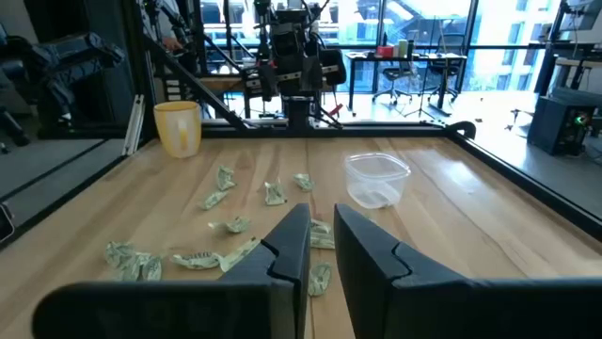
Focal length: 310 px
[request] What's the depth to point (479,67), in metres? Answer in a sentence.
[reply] Measured from the camera, point (479,67) is 4.043 metres away.
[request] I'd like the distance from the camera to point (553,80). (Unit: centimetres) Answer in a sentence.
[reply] Point (553,80) lies at roughly 336.7 centimetres from the camera.
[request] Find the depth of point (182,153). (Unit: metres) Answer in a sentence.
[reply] Point (182,153) is at a depth of 0.617 metres.
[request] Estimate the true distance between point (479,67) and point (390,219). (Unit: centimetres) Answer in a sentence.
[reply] Between point (479,67) and point (390,219), the distance is 449.6 centimetres.
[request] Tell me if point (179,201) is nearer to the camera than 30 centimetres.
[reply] nope
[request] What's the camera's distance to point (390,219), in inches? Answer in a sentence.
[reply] Relative to the camera, point (390,219) sits at a depth of 16.4 inches.
